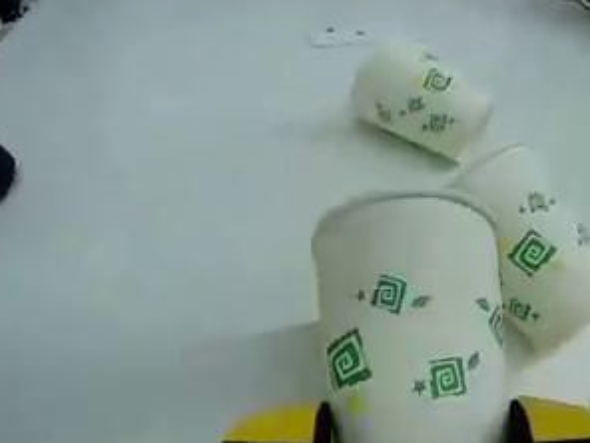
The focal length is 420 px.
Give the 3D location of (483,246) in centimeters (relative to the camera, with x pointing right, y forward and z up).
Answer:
(5.3, 11.1, -0.7)

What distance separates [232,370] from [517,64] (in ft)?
1.422

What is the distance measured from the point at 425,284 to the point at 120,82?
1.218 feet

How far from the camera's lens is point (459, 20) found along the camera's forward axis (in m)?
0.500

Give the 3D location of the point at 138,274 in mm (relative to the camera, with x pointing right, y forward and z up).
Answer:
(-88, 222, -29)

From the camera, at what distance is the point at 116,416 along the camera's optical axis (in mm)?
168

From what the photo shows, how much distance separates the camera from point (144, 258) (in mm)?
229

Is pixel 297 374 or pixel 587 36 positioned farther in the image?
pixel 587 36

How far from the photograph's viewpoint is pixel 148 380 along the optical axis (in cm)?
18.1

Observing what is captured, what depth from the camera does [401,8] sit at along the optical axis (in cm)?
51.8

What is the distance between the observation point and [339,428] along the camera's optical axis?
4.09 inches

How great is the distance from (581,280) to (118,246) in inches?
9.52

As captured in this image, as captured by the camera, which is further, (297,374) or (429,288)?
(297,374)

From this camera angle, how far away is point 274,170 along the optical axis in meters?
0.277

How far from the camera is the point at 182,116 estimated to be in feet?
1.069

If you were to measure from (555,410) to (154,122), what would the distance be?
322 mm

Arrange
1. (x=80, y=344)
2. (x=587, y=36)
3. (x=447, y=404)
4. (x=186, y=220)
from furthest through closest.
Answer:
(x=587, y=36) → (x=186, y=220) → (x=80, y=344) → (x=447, y=404)

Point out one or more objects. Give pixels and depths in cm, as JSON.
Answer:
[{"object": "paper cup", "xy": [407, 332], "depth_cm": 9.9}]
